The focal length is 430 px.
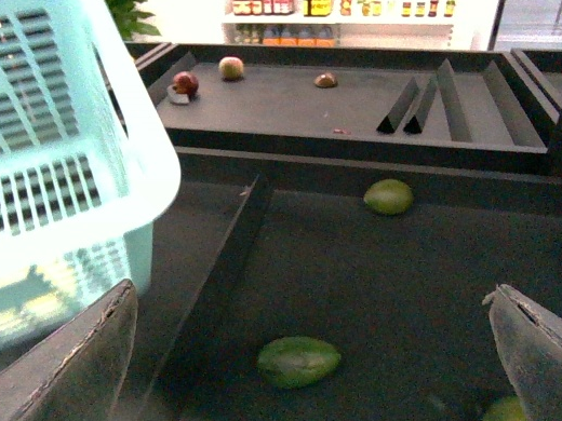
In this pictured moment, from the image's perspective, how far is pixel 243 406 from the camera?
1.695ft

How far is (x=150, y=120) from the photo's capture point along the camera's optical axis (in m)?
0.260

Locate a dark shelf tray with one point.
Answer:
(407, 273)

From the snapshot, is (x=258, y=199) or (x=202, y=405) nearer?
(x=202, y=405)

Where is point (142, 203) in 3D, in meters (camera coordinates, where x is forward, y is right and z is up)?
(0.227, -0.074, 0.004)

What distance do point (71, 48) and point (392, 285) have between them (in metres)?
0.536

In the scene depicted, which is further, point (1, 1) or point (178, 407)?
point (178, 407)

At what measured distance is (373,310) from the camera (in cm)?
63.3

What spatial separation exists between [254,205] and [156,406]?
1.331ft

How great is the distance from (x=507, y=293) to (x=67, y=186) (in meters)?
0.450

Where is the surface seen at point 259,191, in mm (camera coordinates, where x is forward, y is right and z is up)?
(824, -40, 36)

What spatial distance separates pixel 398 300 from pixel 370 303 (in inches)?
1.70

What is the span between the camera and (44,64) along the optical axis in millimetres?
393

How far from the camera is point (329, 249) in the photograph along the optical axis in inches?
29.65

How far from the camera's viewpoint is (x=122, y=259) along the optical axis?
0.297 m

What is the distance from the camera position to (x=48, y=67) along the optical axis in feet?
1.295

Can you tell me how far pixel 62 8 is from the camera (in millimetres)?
362

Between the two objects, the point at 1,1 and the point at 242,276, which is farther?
the point at 242,276
